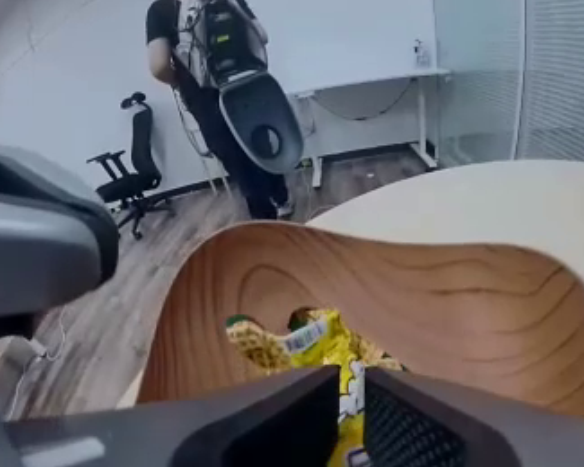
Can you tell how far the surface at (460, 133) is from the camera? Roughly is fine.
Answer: 1.5 meters.
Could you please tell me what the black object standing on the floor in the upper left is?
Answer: It is an office chair with a headrest and armrests.
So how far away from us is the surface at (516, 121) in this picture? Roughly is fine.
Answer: 0.9 meters.
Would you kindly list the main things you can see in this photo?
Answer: I can see a wood-patterned container, a yellow packet, yellow patterned items, gripper jaws, a person with equipment, a black chair and white tables.
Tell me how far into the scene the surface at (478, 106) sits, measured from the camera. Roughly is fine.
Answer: 1.2 meters.
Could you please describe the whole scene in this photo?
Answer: The camera looks past dark gripper jaws into a curved, wood-patterned container holding a bright yellow packet and some yellow patterned items with green parts. Behind it is a room with a wood-look floor and pale walls, where a person in dark clothes stands with some equipment. A black chair and a white table are also in view.
